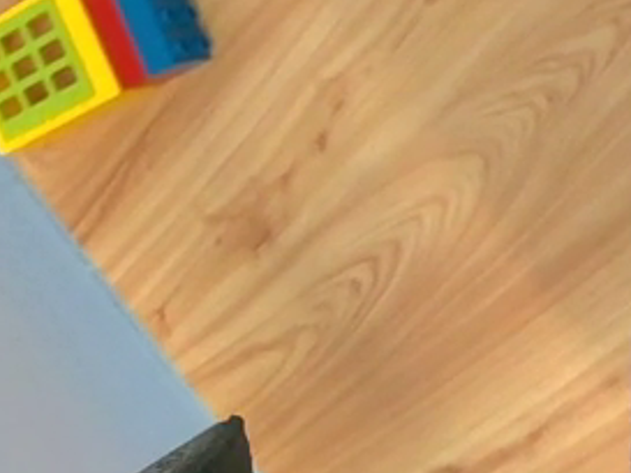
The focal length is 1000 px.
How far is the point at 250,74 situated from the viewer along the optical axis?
0.538 m

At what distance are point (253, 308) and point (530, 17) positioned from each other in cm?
22.9

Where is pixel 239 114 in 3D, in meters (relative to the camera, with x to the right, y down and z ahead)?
(-0.037, -0.063, 0.548)

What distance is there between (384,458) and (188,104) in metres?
0.221

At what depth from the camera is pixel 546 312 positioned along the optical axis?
0.485m

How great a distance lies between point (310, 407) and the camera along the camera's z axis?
0.574 metres

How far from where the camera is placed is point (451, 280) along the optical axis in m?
0.508

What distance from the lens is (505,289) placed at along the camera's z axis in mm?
493

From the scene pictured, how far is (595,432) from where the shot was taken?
1.595 ft

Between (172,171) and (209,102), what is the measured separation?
0.161 ft

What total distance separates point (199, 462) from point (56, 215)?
53.0cm

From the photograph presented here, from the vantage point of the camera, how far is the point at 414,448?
54.5cm

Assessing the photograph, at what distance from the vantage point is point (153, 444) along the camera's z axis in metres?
0.628

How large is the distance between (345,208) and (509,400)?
13.1cm

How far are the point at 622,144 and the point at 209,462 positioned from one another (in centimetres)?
36.1

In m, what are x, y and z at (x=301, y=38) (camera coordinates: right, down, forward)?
(-0.004, -0.098, 0.518)

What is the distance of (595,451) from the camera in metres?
0.489

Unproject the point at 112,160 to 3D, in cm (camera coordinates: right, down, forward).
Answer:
(-11.2, -4.2, 60.1)
